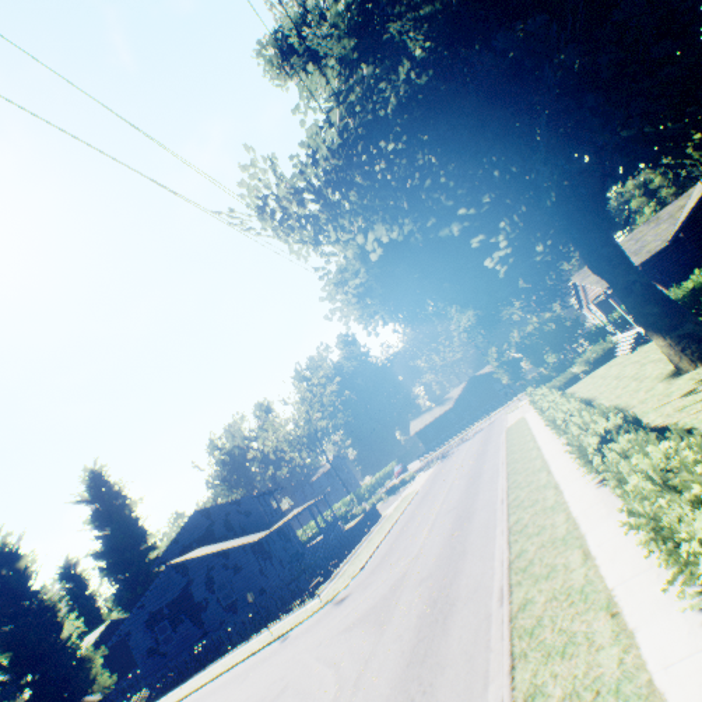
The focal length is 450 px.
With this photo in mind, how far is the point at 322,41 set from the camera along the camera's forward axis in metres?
12.0

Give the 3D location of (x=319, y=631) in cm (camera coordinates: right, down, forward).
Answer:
(-128, 1080, 1773)

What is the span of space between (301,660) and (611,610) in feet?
40.0

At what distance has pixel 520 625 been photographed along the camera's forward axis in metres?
8.53

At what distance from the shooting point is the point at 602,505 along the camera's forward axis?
439 inches

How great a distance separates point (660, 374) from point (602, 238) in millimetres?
9956

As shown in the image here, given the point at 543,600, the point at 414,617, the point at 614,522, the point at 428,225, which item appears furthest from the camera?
the point at 428,225

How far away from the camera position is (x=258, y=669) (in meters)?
18.6

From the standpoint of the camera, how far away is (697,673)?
529cm

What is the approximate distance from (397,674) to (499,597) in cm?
279

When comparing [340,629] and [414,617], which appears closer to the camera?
[414,617]

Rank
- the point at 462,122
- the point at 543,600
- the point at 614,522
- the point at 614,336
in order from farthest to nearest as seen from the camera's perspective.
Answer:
1. the point at 614,336
2. the point at 462,122
3. the point at 614,522
4. the point at 543,600

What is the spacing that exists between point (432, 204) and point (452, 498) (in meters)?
17.2

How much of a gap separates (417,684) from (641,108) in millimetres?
13080

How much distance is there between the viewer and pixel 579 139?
11.2 m

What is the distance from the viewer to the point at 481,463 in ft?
99.8

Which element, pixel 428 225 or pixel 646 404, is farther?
pixel 646 404

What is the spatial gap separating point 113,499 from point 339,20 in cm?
6336

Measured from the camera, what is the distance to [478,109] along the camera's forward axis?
1108 cm

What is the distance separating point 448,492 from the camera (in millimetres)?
28261

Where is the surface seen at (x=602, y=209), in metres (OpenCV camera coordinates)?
(7.61, -4.37, 13.92)

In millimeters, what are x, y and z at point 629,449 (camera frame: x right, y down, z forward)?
(5848, 2054, 9866)

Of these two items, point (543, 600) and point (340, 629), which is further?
point (340, 629)
